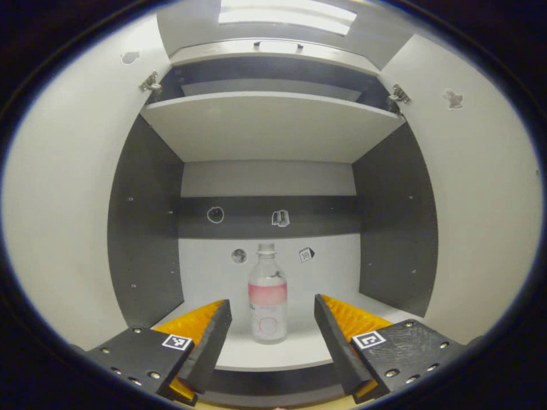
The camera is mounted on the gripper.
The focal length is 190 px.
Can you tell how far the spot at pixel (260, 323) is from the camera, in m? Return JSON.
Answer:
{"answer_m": 0.241}
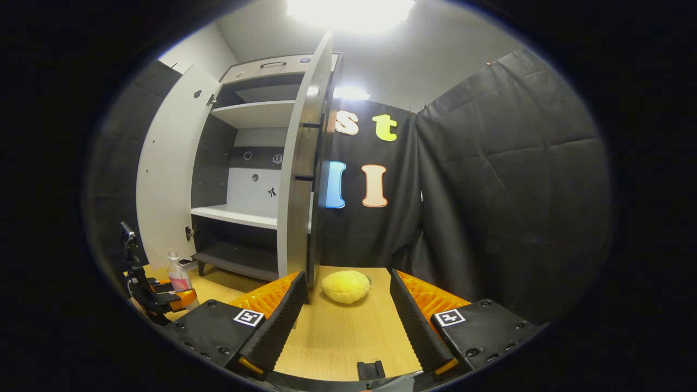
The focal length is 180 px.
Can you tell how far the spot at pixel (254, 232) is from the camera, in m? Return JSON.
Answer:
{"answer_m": 0.783}
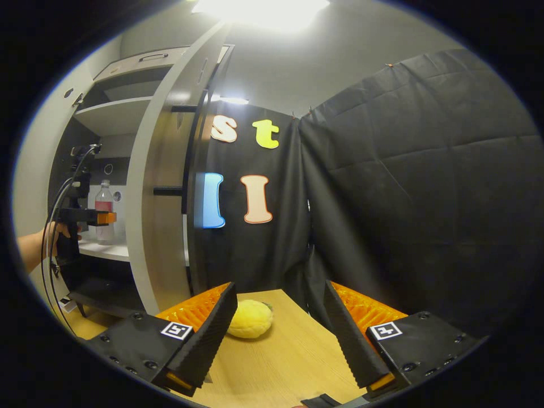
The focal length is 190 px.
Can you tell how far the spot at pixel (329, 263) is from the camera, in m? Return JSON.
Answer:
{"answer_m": 0.966}
